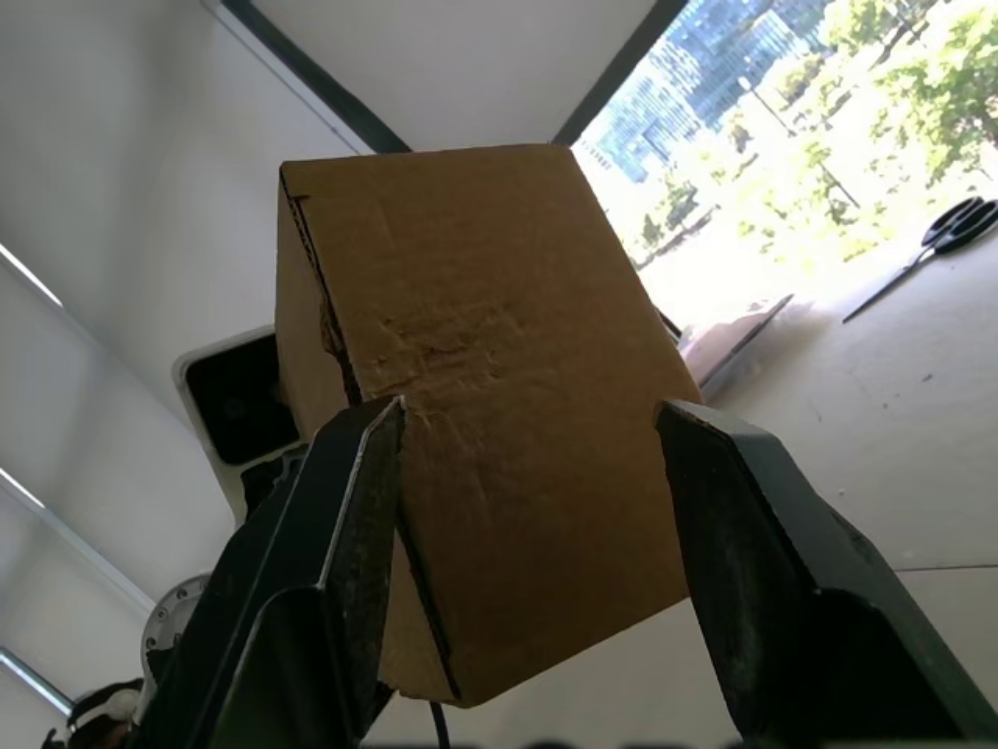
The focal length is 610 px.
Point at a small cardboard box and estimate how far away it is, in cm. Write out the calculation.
Location: (462, 281)
Endpoints: (411, 154), (578, 651)
Apparent size = √((578 − 411)² + (651 − 154)²) = 524 px
Actual size ≈ 10.3 cm
Distance = focal length × actual size ÷ apparent size = 610 × 10.3 ÷ 524 = 12.0 cm
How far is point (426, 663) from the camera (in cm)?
10.4
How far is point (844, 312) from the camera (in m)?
0.56
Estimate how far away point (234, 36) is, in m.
0.99
